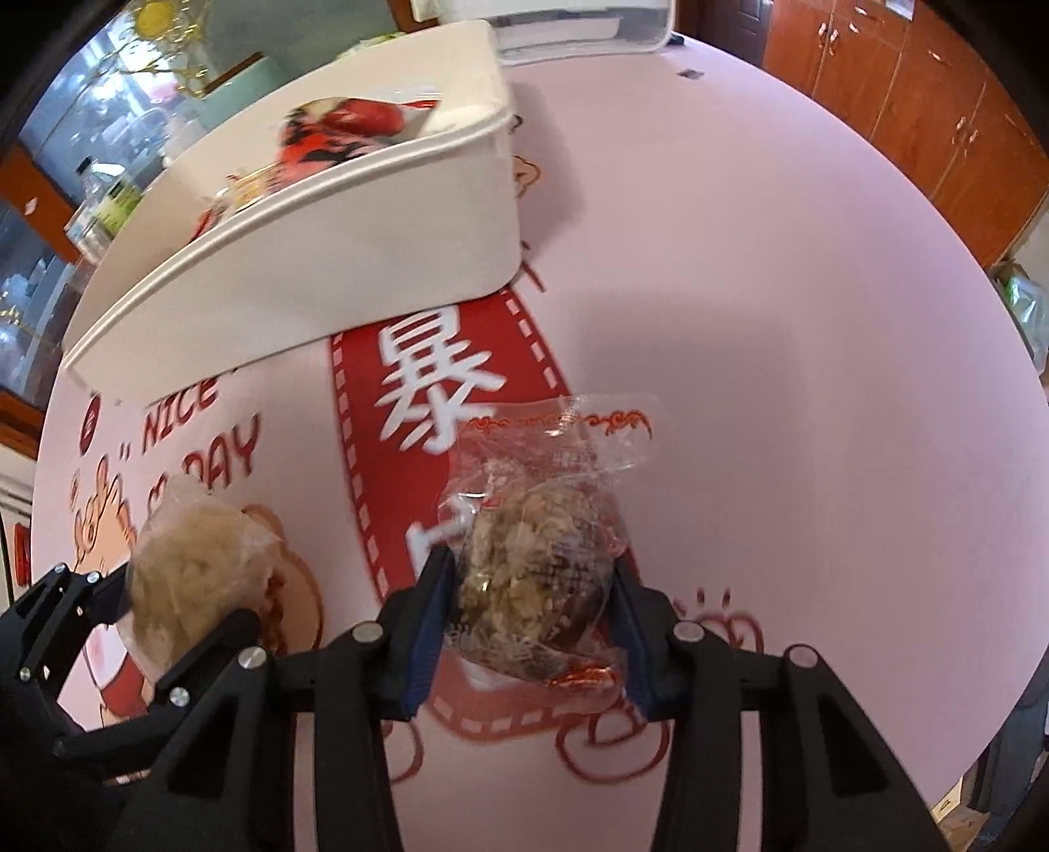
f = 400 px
If the brown nutty snack at (537, 551) were spun around to face directly away from the pale snack at (227, 572), which side of the picture would it be facing, right or left?
right

Measured horizontally, which is nearer the right border of the photo: the brown nutty snack at (537, 551) or the pale snack at (227, 572)?
the brown nutty snack

